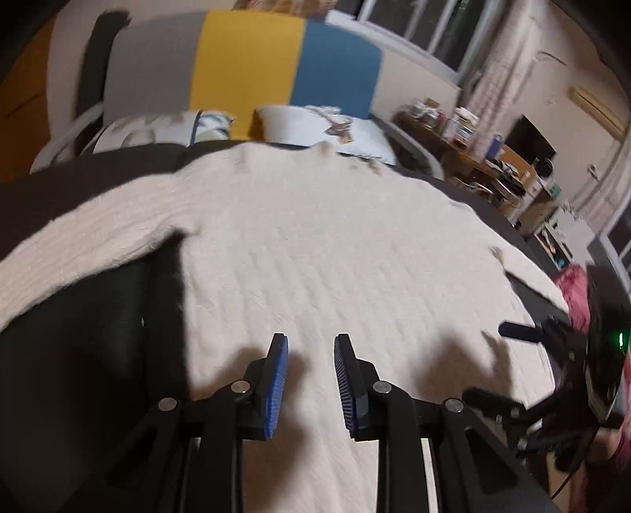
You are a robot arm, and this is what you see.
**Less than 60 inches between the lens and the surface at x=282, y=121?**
Yes.

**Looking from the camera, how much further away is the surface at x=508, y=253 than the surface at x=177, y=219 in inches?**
7.1

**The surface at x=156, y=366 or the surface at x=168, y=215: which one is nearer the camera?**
surface at x=156, y=366

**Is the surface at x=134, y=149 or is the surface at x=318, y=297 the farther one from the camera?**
surface at x=134, y=149

